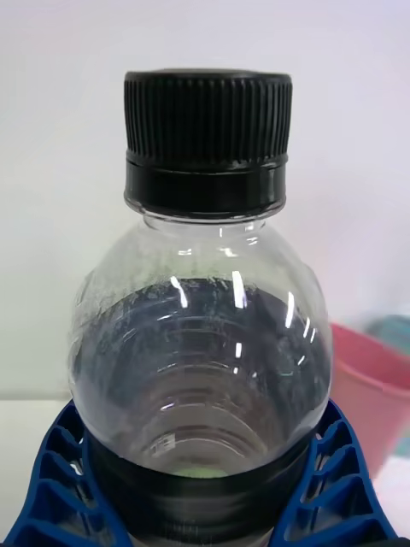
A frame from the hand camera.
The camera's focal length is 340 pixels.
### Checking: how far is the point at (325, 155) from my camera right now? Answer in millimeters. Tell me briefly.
About 499 millimeters from the camera.

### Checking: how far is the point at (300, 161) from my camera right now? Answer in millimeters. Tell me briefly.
About 486 millimeters from the camera.

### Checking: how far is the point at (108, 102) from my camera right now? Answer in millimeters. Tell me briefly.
About 371 millimeters from the camera.

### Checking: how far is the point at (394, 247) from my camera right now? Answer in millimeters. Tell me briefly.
About 629 millimeters from the camera.

